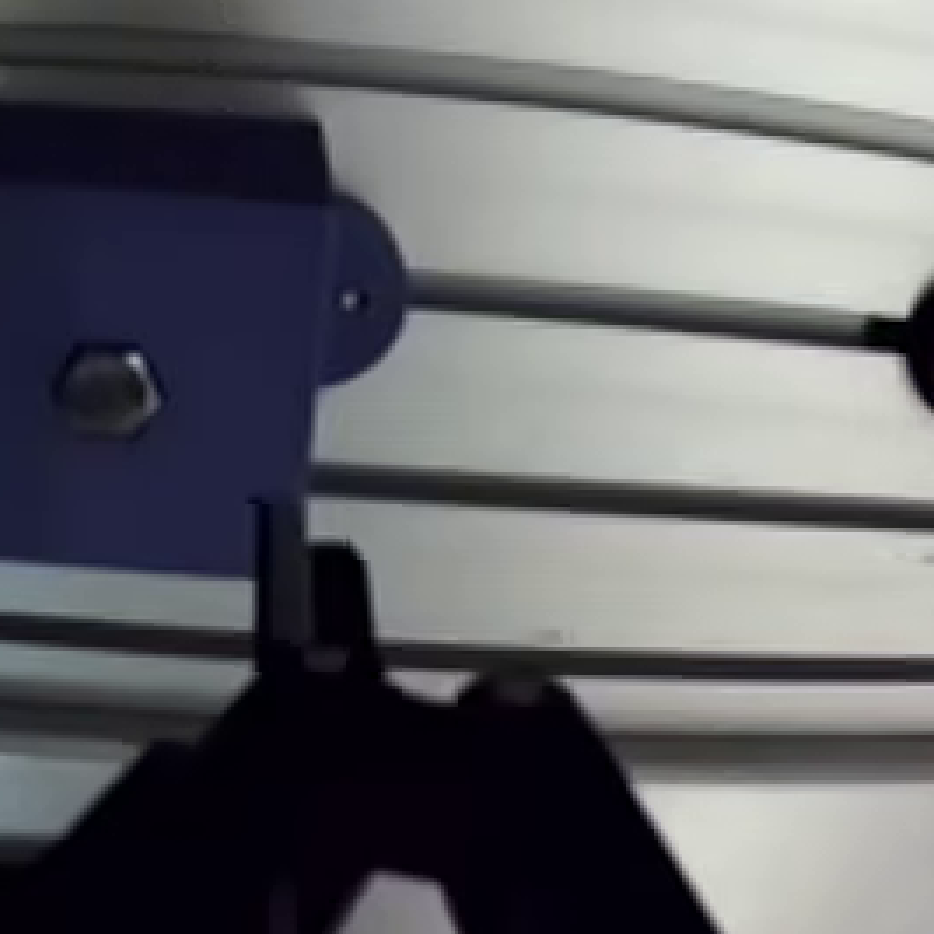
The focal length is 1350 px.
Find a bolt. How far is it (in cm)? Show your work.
Position in the image: (106, 390)
Edge pixels: (57, 393), (159, 393)
Size in the image = 159 - 57 = 102 px
Actual size: about 1.8 cm
Depth = focal length * actual size / size in the image = 1350 * 1.8 / 102 = 23.8 cm
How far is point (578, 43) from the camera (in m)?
0.282
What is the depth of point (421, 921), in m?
0.374
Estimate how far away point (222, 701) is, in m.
0.356
